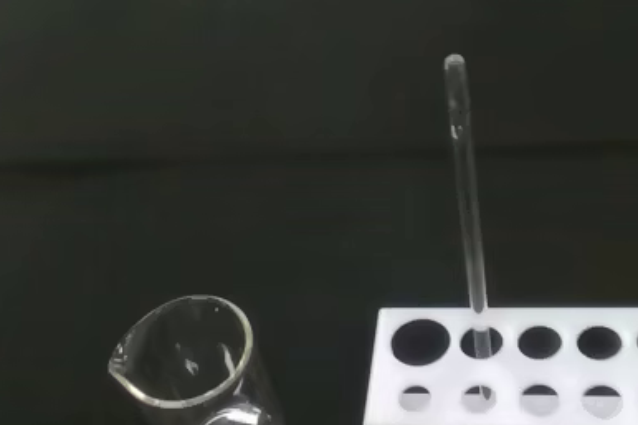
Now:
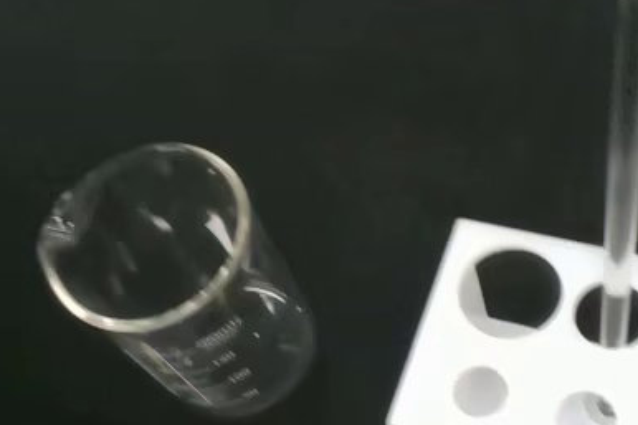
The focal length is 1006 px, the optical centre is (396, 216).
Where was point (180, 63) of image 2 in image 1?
[151, 275]
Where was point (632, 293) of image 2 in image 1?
[490, 329]
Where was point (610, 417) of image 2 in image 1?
[491, 395]
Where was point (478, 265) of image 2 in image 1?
[398, 332]
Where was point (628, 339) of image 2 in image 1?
[493, 352]
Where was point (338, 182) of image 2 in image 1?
[282, 331]
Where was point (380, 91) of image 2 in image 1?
[300, 269]
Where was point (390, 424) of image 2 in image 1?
out of view
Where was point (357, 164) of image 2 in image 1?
[294, 317]
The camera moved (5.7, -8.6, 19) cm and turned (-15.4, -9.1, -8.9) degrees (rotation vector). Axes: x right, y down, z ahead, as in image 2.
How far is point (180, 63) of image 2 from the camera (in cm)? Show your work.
Same point in image 1: (151, 275)
Lens distortion: small
With the camera's turn undone = (151, 275) rotated by (15.4, 9.1, 8.9) degrees = (327, -23)
Disparity in x = 327 - 180 = 147 px
Pixels from centre = 327 - 396 = -69 px
Depth = (focal length * move right - pixels from centre * move ahead) / disparity = (1006 * 5.7 - (-69) * 19) / 147 = (5734.2 - (-1311)) / 147 = 7045.2 / 147 = 47.9 cm
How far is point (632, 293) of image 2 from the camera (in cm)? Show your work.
Same point in image 1: (490, 329)
Lens distortion: small
With the camera's turn undone = (490, 329) rotated by (15.4, 9.1, 8.9) degrees = (658, 83)
Disparity in y = 83 - 293 = -210 px
Pixels from centre = 83 - 216 = -133 px
Depth = (focal length * move down - pixels from centre * move ahead) / disparity = (1006 * (-8.6) - (-133) * 19) / (-210) = (-8651.6 - (-2527)) / (-210) = -6124.6 / (-210) = 29.2 cm
